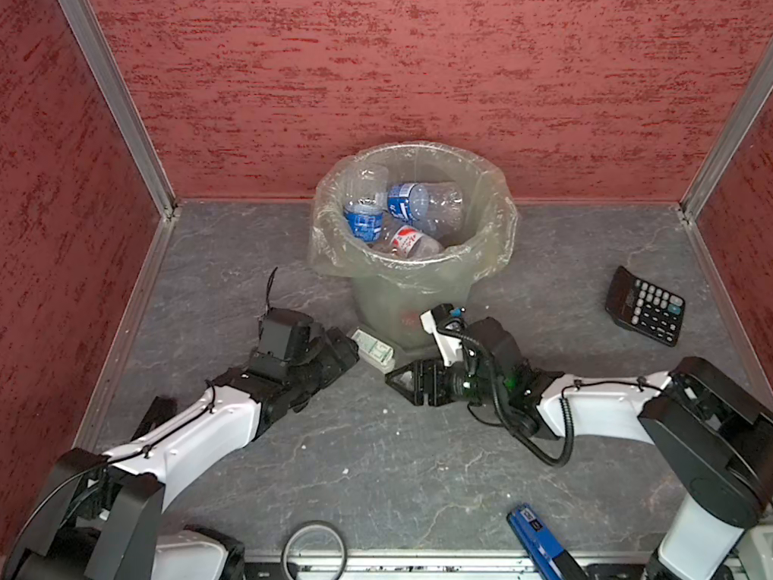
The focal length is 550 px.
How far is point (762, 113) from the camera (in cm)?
104.0
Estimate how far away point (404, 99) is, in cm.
105.6
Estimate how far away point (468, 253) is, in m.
0.79
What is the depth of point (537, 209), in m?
1.23
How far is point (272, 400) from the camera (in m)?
0.65
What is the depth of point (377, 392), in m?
0.95
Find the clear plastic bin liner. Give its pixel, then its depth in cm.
(482, 237), 80.1 cm
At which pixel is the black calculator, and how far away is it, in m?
(660, 312), 1.039 m
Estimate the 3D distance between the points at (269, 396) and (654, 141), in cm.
92.5
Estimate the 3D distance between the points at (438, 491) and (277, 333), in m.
0.37
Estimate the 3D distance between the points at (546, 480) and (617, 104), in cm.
70.4
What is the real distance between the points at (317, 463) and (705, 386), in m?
0.60
